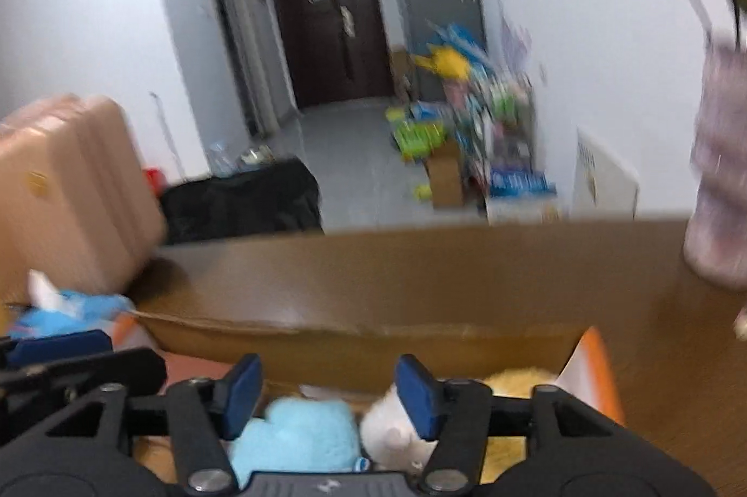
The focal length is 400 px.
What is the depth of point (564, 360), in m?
0.206
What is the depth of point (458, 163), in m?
1.826
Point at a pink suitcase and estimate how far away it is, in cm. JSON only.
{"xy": [57, 198], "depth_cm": 34.4}
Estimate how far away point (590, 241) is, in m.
0.367
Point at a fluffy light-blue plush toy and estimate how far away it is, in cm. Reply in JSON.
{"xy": [301, 435], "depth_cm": 21.8}
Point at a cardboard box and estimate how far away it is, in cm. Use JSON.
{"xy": [444, 161], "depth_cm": 185.2}
